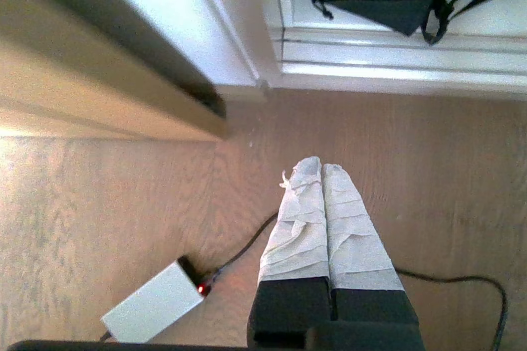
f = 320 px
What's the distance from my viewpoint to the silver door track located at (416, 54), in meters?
About 0.628 m.
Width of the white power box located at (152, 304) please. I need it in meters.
Around 0.102 m across.
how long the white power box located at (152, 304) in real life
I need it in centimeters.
Around 22.0 cm long.
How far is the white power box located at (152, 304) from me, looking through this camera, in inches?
It's roughly 26.5 in from the lens.
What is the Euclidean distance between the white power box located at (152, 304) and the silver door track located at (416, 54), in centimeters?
I'd say 73.8 cm.
